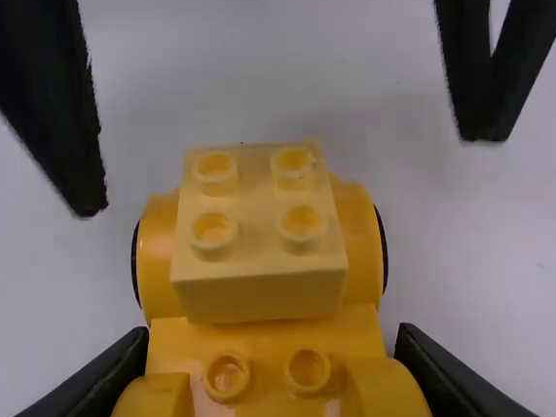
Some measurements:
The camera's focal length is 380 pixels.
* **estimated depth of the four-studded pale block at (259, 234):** 7.7 centimeters.
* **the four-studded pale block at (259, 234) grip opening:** 3.3 centimeters.
